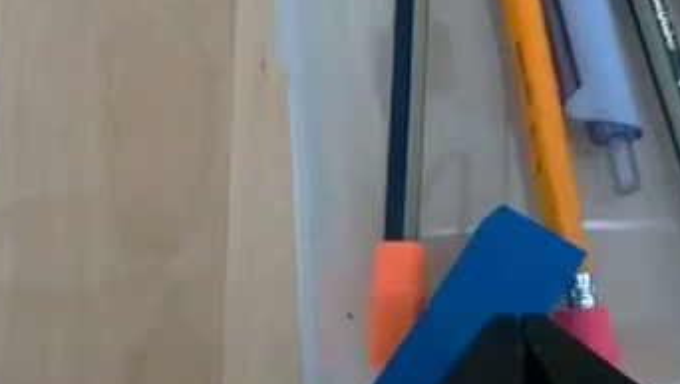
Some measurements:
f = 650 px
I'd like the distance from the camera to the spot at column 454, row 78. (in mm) 137 mm
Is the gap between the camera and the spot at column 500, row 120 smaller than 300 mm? Yes
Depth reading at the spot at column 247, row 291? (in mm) 136 mm
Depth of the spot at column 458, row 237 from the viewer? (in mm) 131 mm
